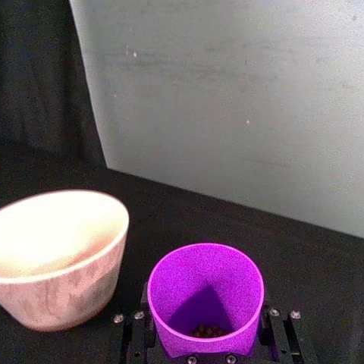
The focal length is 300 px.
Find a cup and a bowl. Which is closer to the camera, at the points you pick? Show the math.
Cup: at (206, 291), depth ≈ 16.3 cm
Bowl: at (55, 288), depth ≈ 21.3 cm
Depths: 16.3 < 21.3
Closer: cup
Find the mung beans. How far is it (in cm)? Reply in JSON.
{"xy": [206, 330], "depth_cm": 16.5}
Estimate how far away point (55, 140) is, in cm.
88.5
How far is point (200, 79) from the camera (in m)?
0.719
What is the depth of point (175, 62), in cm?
73.6
